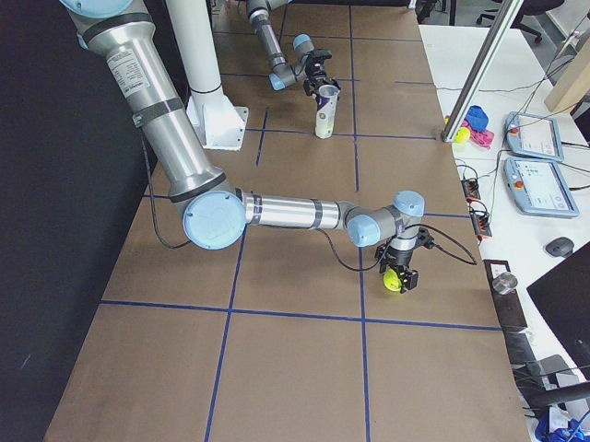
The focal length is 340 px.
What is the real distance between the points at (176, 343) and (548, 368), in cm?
110.0
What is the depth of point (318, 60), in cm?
130.1
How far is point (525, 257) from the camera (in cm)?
124.6
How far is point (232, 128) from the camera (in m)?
1.43
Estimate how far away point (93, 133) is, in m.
1.06
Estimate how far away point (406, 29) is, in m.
1.98
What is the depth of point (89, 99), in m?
1.02
